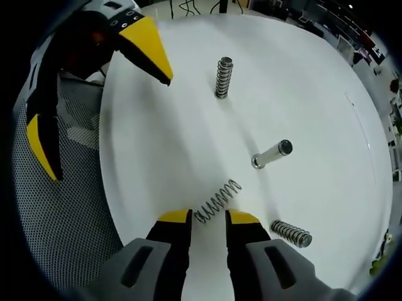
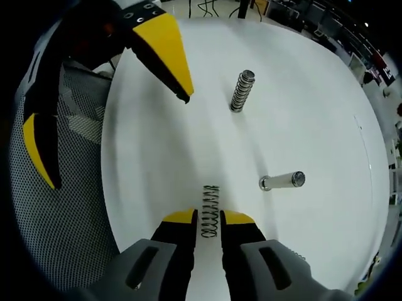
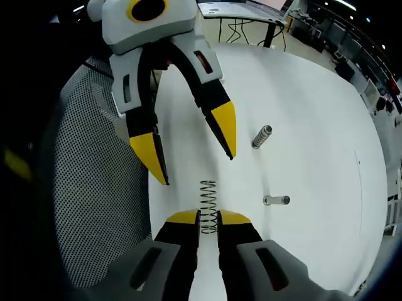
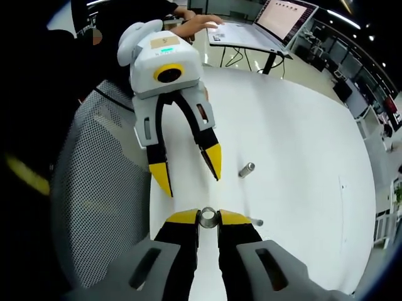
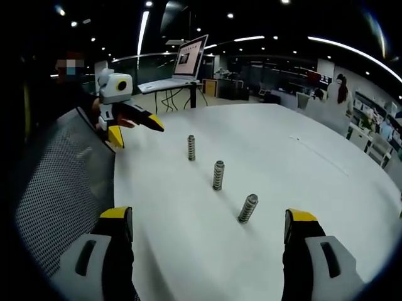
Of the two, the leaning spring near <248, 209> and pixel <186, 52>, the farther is pixel <186, 52>.
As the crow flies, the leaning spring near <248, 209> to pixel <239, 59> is five hundred seventy-three centimetres.
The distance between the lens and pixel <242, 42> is three hundred eighty-five centimetres.
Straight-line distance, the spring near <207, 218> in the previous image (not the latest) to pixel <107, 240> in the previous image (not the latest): nineteen centimetres.
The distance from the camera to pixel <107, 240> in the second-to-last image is fourteen centimetres.
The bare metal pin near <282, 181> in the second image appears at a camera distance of nine centimetres.
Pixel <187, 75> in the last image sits fifty-eight centimetres from the camera.
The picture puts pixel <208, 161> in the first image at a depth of fourteen centimetres.
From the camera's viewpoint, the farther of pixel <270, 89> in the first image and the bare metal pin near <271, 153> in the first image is pixel <270, 89> in the first image.
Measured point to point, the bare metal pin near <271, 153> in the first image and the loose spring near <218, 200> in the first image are seven centimetres apart.
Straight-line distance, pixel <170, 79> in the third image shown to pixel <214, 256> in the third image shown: thirty-eight centimetres.
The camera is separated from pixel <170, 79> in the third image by twenty-eight centimetres.
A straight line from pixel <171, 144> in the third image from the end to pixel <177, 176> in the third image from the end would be six centimetres long.
